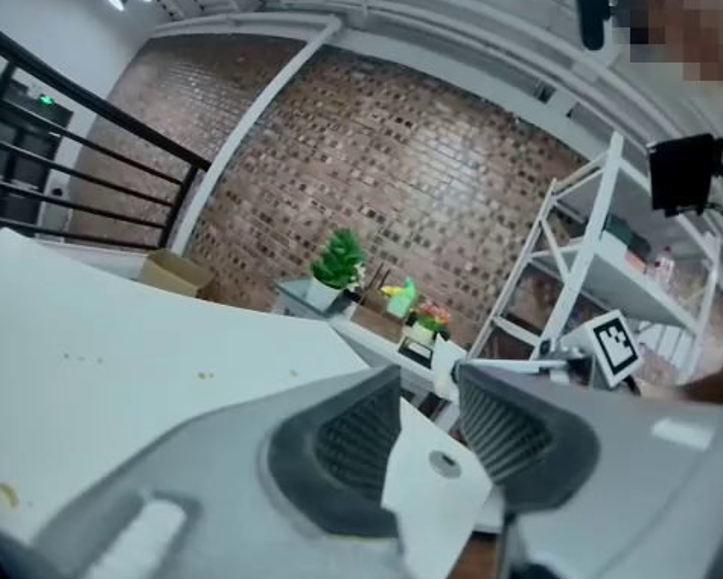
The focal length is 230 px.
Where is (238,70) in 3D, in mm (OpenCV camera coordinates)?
(-1353, -1999, 1590)

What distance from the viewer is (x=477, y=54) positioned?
1.08 meters

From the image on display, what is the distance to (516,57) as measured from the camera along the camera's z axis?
31.32 inches

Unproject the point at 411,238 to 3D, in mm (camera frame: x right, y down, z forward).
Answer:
(291, -300, 1306)

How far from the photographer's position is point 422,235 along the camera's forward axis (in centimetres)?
129.0

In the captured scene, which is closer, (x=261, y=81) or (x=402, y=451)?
(x=402, y=451)

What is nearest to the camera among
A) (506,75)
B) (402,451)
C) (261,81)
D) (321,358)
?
(402,451)

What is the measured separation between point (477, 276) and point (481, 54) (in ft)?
5.94

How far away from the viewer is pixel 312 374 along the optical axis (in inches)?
18.74

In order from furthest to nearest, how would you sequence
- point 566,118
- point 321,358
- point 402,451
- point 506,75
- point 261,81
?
point 261,81 → point 506,75 → point 566,118 → point 321,358 → point 402,451

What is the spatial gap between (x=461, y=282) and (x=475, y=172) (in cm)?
70.4

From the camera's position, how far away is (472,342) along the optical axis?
49.29 inches

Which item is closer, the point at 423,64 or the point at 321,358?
the point at 321,358

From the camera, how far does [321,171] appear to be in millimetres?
1412

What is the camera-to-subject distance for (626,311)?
837 millimetres

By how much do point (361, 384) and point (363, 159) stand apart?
1.53 m

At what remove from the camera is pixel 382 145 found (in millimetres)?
1307

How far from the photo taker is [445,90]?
1.17m

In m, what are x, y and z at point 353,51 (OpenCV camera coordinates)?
(-0.189, -1.894, 1.300)

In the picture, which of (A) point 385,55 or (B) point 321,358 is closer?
(B) point 321,358

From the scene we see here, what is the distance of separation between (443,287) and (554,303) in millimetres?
726

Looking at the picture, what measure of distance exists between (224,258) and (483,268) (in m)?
1.76

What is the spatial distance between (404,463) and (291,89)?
225.9 centimetres
